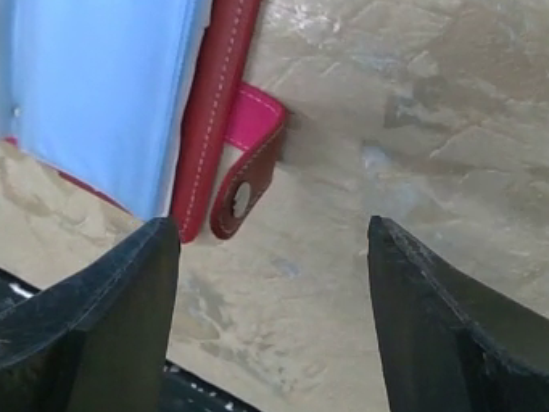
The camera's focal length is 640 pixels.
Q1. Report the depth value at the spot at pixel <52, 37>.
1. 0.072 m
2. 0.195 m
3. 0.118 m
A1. 2

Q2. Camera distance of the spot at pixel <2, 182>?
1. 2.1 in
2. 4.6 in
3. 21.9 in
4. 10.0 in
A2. 4

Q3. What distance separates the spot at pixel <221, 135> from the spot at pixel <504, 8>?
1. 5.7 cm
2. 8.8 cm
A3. 2

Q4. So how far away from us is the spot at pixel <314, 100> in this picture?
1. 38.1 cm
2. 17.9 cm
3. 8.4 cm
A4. 2

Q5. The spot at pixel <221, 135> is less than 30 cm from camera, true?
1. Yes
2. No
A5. 1

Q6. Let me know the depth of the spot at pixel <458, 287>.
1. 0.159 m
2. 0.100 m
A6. 2

